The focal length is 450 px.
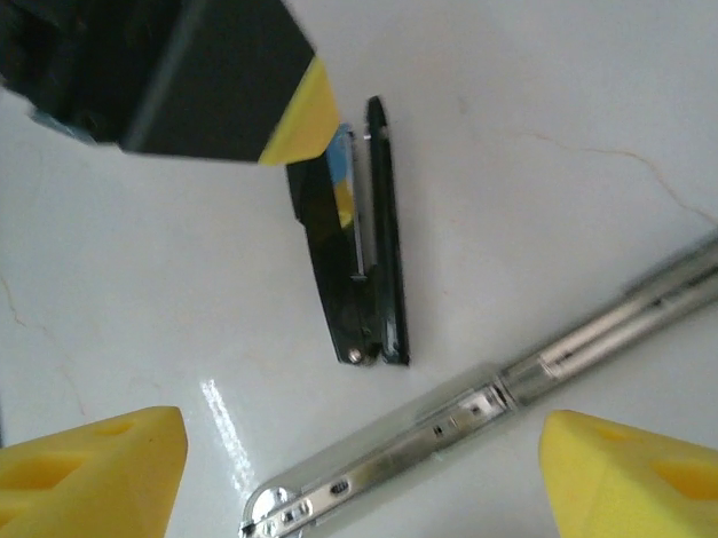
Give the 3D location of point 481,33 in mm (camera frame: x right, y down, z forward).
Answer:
(79, -152, 290)

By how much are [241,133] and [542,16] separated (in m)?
0.249

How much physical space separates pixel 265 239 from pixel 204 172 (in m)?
0.071

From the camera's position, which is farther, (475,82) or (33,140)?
(33,140)

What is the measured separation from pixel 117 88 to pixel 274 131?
1.65 inches

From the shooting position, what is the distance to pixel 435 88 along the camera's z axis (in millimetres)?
285

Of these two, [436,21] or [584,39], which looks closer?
[584,39]

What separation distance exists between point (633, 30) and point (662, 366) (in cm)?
19.9

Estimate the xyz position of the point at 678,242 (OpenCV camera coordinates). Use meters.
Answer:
(0.164, -0.014, 0.230)

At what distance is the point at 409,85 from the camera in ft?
0.950

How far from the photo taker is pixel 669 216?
9.24 inches

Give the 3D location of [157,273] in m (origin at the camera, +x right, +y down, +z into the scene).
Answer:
(-0.130, 0.003, 0.288)

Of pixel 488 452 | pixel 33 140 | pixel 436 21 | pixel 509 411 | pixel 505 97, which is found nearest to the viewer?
pixel 509 411

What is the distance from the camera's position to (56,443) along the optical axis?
7.4 cm

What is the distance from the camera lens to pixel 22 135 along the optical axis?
349 mm

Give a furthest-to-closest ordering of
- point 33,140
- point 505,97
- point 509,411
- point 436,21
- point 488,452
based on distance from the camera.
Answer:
point 33,140 > point 436,21 > point 505,97 > point 488,452 > point 509,411

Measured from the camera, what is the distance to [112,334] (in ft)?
0.926

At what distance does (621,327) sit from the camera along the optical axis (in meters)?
0.205

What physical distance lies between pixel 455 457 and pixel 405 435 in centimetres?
2.9

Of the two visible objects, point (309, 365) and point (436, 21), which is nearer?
point (309, 365)

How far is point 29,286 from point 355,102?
25.6cm

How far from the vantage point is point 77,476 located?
6.4 cm

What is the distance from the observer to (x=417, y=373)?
9.38 inches
